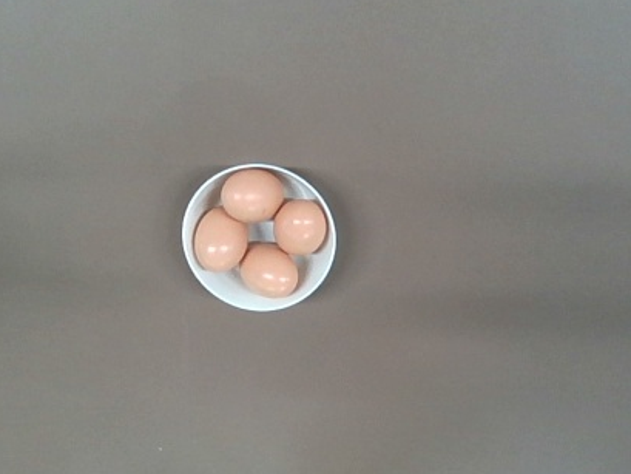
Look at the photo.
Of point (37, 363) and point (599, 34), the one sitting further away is point (37, 363).
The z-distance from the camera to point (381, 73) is 0.462m.
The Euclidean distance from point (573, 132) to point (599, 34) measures 0.070m.
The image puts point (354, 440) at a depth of 0.567m.
